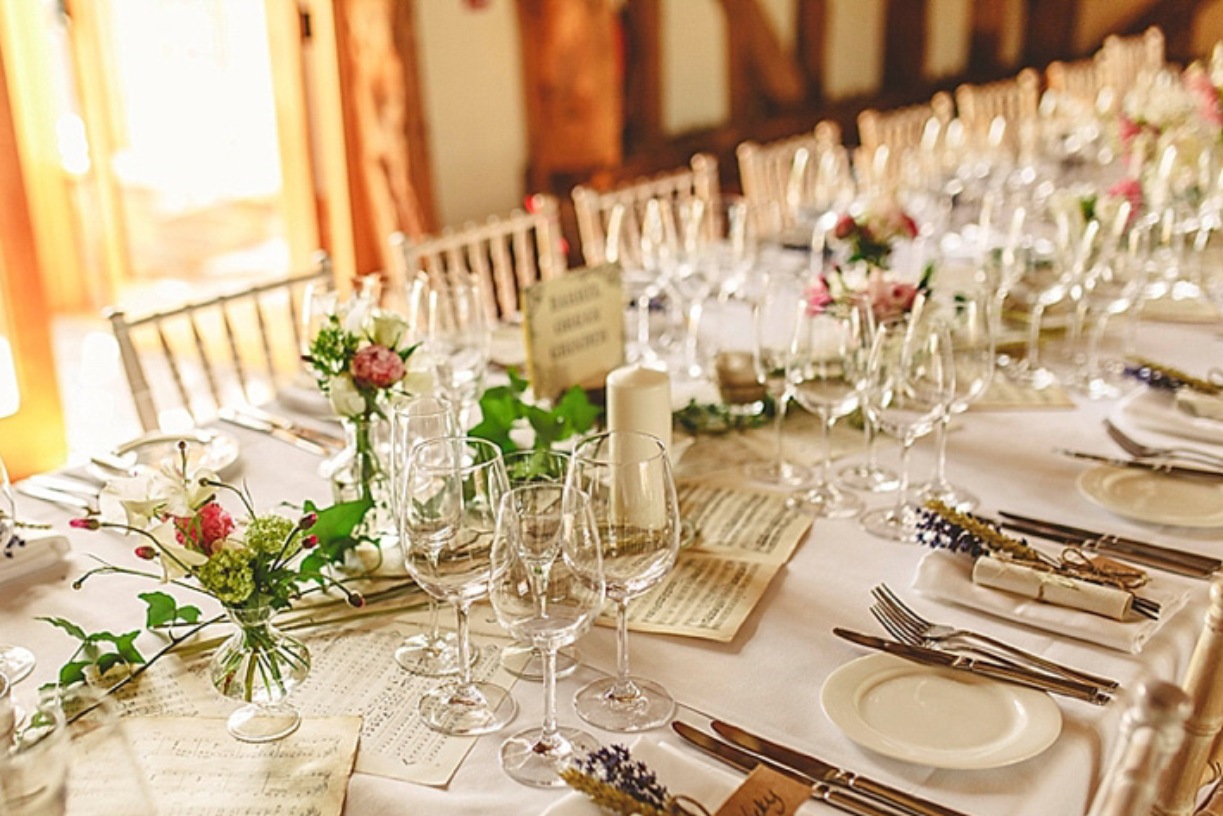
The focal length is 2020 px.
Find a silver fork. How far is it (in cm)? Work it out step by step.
Pixel: (966, 639)
Edge pixels: (871, 608), (1115, 689)
Size in the image = √((1115 − 871)² + (689 − 608)²) = 257 px
Actual size ≈ 18.2 cm
Depth = focal length × actual size / size in the image = 2020 × 18.2 / 257 = 143.1 cm
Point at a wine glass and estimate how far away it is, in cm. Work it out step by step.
Pixel: (545, 608)
Edge pixels: (542, 787), (545, 483)
Size in the image = √((545 − 542)² + (787 − 483)²) = 304 px
Actual size ≈ 19.5 cm
Depth = focal length × actual size / size in the image = 2020 × 19.5 / 304 = 129.6 cm
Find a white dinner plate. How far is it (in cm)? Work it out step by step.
Pixel: (937, 715)
Edge pixels: (821, 694), (1058, 735)
Size in the image = √((1058 − 821)² + (735 − 694)²) = 241 px
Actual size ≈ 15.8 cm
Depth = focal length × actual size / size in the image = 2020 × 15.8 / 241 = 132.4 cm
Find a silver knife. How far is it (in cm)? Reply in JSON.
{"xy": [835, 796], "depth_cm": 125.2}
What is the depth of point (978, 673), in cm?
137.0
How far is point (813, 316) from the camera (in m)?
1.64
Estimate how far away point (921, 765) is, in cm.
128.0
